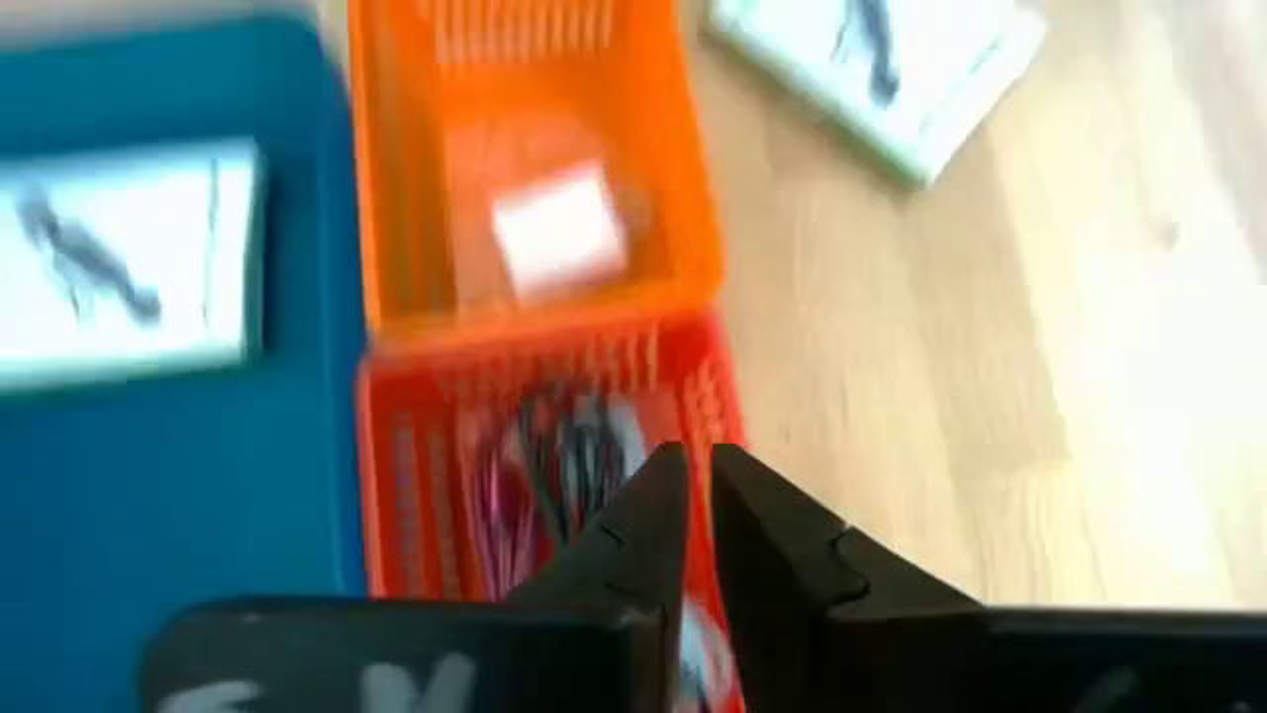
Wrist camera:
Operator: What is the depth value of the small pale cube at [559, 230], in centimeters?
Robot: 23.0cm.
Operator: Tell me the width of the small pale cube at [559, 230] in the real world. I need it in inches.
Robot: 1.7in.
